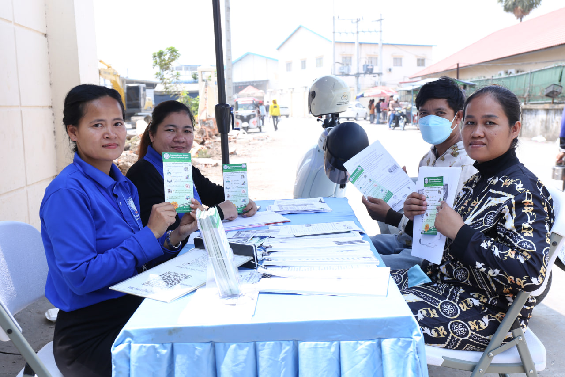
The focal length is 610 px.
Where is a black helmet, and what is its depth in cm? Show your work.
Position in the image: (342, 149)
Edges: (330, 179), (354, 123)
Size in pixels = sqrt((354 - 330)**2 + (179 - 123)**2) = 61 px
Physical size ~ 26.3 cm
Distance from the camera = focal length * physical size / size in pixels = 610 * 26.3 / 61 = 263.0 cm
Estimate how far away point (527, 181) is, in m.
1.832
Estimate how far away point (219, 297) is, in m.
1.635
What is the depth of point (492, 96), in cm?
195.1
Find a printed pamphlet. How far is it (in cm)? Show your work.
Position in the image: (178, 180)
Edges: (175, 153), (182, 212)
Size in pixels = sqrt((182 - 175)**2 + (212 - 153)**2) = 59 px
Physical size ~ 18.8 cm
Distance from the camera = focal length * physical size / size in pixels = 610 * 18.8 / 59 = 194.4 cm
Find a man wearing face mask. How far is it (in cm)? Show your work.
Position in the image: (441, 153)
Edges: (387, 265), (456, 85)
Size in pixels = sqrt((456 - 387)**2 + (265 - 85)**2) = 193 px
Physical size ~ 77.5 cm
Distance from the camera = focal length * physical size / size in pixels = 610 * 77.5 / 193 = 244.9 cm
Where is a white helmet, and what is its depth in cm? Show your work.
Position in the image: (328, 96)
Edges: (308, 108), (346, 84)
Size in pixels = sqrt((346 - 308)**2 + (108 - 84)**2) = 45 px
Physical size ~ 22.3 cm
Distance from the camera = focal length * physical size / size in pixels = 610 * 22.3 / 45 = 302.3 cm
